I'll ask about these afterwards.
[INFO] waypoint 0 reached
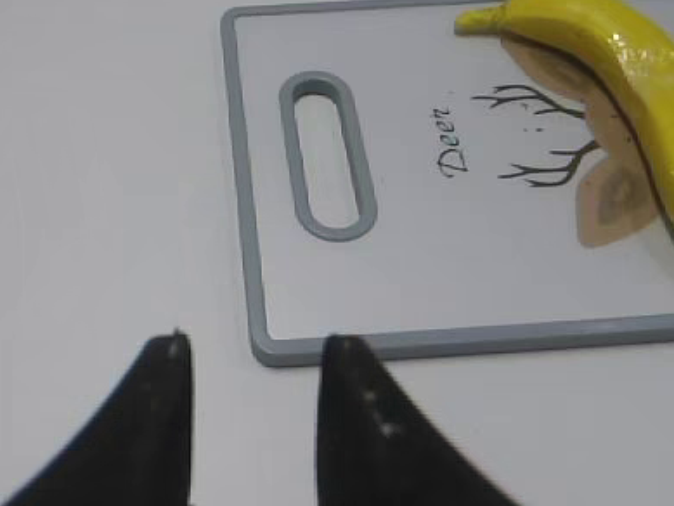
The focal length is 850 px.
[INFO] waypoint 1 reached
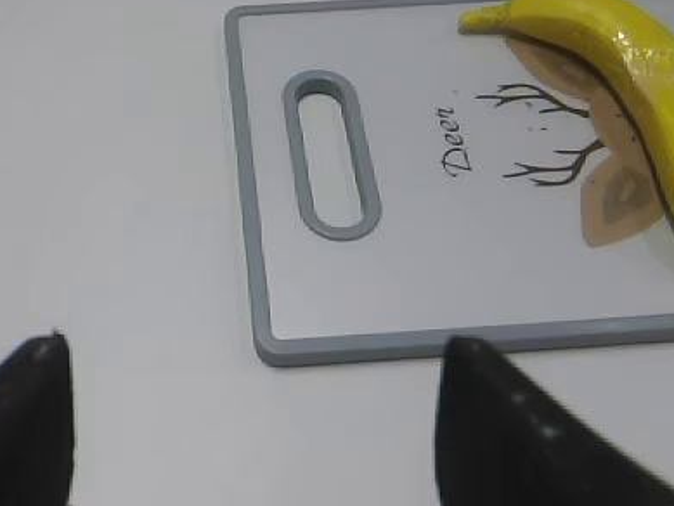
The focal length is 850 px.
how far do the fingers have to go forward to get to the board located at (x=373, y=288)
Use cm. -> 24.6
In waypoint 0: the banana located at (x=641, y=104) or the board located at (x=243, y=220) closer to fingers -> board
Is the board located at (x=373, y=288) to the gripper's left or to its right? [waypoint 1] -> right
